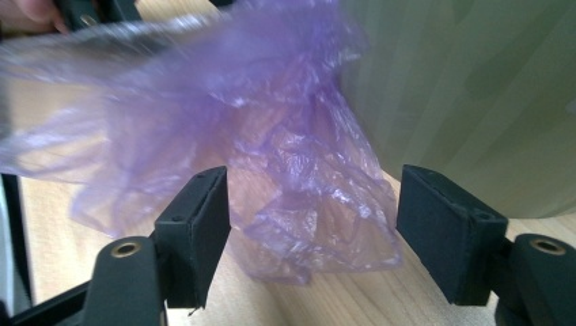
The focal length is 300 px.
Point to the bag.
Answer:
(299, 178)

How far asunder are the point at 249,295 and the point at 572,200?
0.477 feet

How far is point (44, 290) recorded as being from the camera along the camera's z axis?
0.407 ft

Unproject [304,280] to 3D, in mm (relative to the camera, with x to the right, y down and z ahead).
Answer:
(7, 46, 116)

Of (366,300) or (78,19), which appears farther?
(78,19)

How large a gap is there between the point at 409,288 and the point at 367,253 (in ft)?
0.088

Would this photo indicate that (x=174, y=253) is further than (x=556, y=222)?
No

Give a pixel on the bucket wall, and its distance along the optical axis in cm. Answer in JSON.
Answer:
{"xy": [477, 88], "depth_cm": 10.3}

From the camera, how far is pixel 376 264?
0.125 meters

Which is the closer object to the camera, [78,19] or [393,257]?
[393,257]

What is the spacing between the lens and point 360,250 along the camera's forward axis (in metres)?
0.111

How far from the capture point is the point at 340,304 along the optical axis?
0.117 metres

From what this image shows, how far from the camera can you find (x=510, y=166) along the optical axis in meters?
0.119

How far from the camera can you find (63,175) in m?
0.149

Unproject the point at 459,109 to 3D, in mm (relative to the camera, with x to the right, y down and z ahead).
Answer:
(66, -21, 113)

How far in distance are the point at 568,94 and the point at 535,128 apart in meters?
0.016

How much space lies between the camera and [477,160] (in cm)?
12.4

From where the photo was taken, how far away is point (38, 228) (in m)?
0.140
